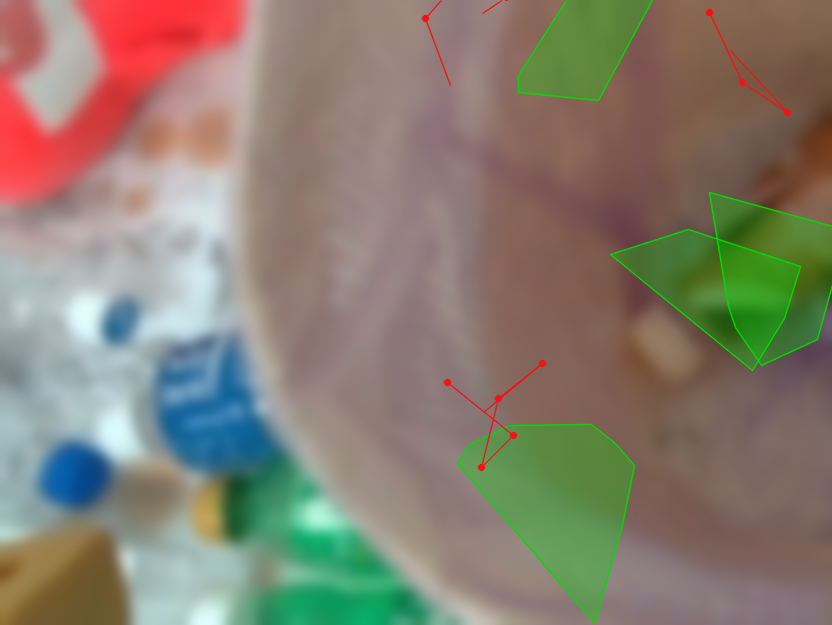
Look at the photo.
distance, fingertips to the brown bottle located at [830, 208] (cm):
30.7
